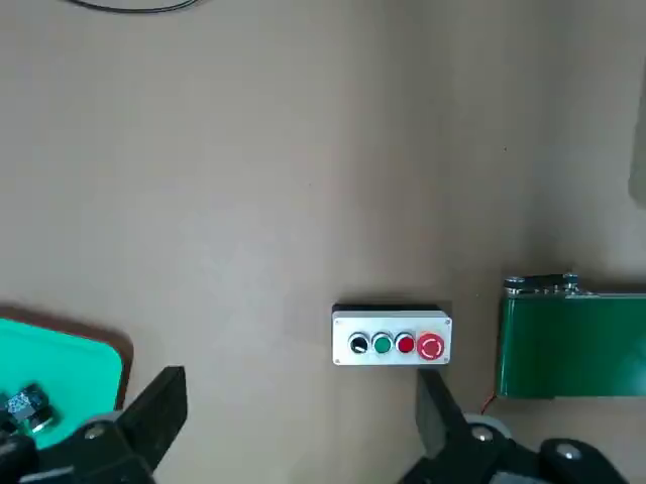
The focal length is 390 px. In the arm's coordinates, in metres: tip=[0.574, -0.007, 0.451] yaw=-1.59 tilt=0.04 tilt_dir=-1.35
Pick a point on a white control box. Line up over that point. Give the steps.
White control box: pixel (368, 337)
Going straight down, the gripper lands at: (313, 245)
Gap right in the picture ≈ 0.077 m
Gap up in the picture ≈ -0.124 m
Picture right, in the arm's axes = (cos(yaw), sin(yaw)) = (cos(-1.59), sin(-1.59)) = (-0.019, -1.000)
Picture up, in the arm's axes = (-sin(yaw), cos(yaw)) = (1.000, -0.019)
Move = gap right × picture right + gap up × picture up = 0.077 × (-0.019, -1.000) + (-0.124) × (1.000, -0.019) = (-0.125, -0.075) m
Goal = tip + move = (0.574, -0.007) + (-0.125, -0.075) = (0.449, -0.082) m
Length of the move = √((-0.125)² + (-0.075)²) = 0.146 m
Lined up before moving (within 0.02 m)? 0.146 ≥ 0.02, so no
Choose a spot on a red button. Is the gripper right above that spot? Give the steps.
Red button: pixel (431, 343)
Going straight down, the gripper lands at: (313, 245)
Gap right in the picture ≈ 0.164 m
Gap up in the picture ≈ -0.129 m
Picture right, in the arm's axes = (cos(yaw), sin(yaw)) = (cos(-1.59), sin(-1.59)) = (-0.019, -1.000)
Picture up, in the arm's axes = (-sin(yaw), cos(yaw)) = (1.000, -0.019)
Move = gap right × picture right + gap up × picture up = 0.164 × (-0.019, -1.000) + (-0.129) × (1.000, -0.019) = (-0.132, -0.162) m
Goal = tip + move = (0.574, -0.007) + (-0.132, -0.162) = (0.442, -0.169) m
Length of the move = √((-0.132)² + (-0.162)²) = 0.209 m
Lined up (within 0.02 m)? 0.209 ≥ 0.02, so no
